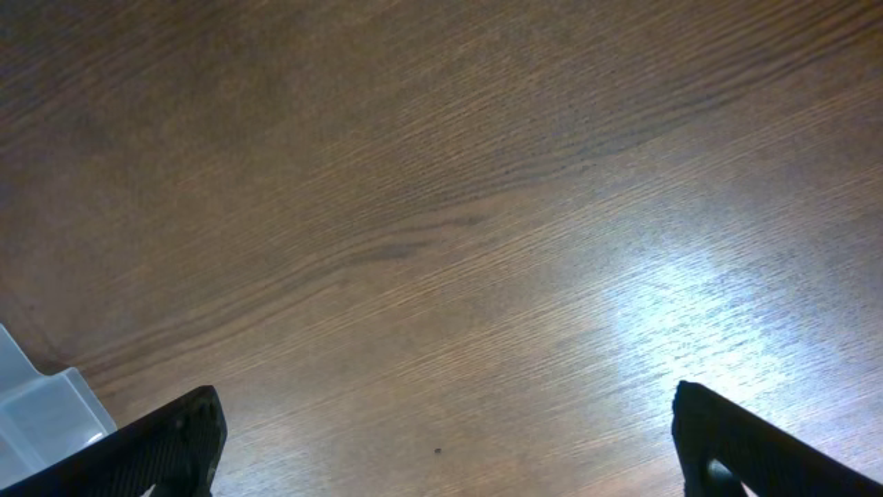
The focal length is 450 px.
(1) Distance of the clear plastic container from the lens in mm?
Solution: about 330mm
